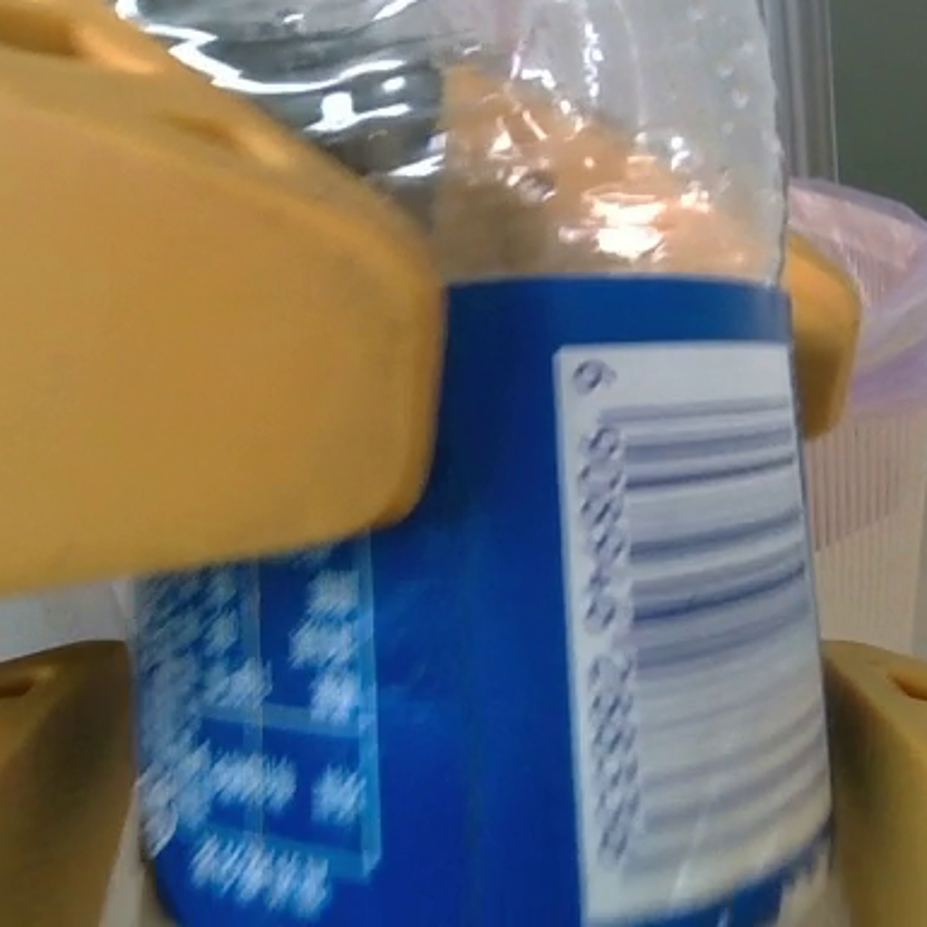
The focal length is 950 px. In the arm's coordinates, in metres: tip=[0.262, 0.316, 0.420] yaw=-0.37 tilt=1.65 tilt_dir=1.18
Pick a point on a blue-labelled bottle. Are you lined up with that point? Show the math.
Blue-labelled bottle: pixel (530, 704)
Going straight down, the gripper lands at: (465, 685)
Error right in the picture ≈ 0.009 m
Error up in the picture ≈ -0.028 m
Picture right, in the arm's axes = (cos(yaw), sin(yaw)) = (cos(-0.37), sin(-0.37)) = (0.932, -0.362)
Picture up, in the arm's axes = (-sin(yaw), cos(yaw)) = (0.362, 0.932)
Move = error right * picture right + error up * picture up = 0.009 * (0.932, -0.362) + (-0.028) * (0.362, 0.932) = (-0.002, -0.029) m
Goal = tip + move = (0.262, 0.316) + (-0.002, -0.029) = (0.260, 0.287) m
Length of the move = sqrt((-0.002)^2 + (-0.029)^2) = 0.029 m
Lined up (within 0.02 m)? 0.029 >= 0.02, so no
